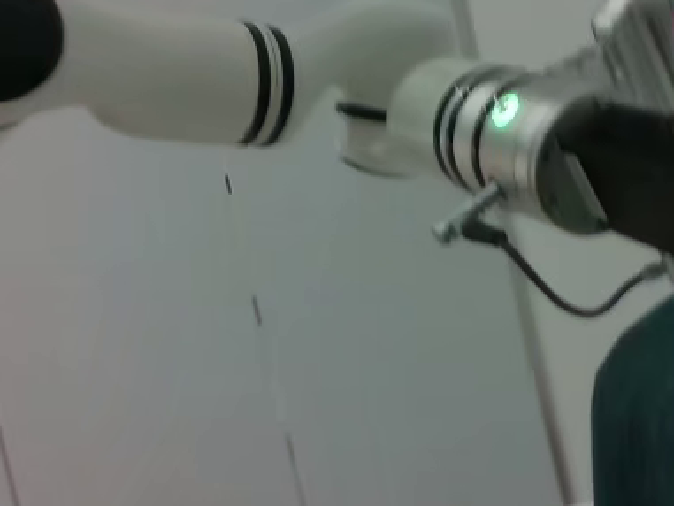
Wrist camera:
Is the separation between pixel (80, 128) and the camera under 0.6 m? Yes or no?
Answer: No
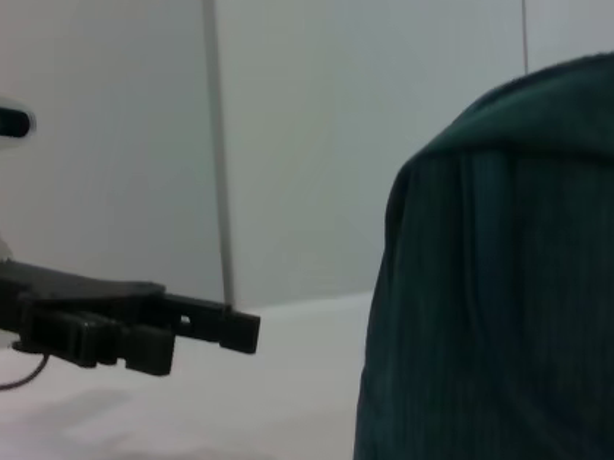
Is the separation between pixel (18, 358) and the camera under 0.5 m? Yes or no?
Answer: No
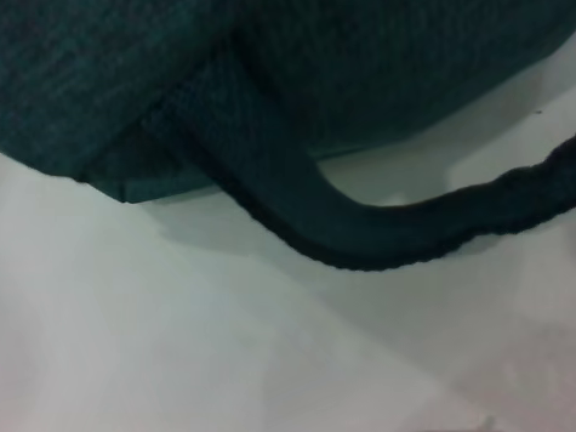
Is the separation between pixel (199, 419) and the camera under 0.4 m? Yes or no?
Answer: Yes
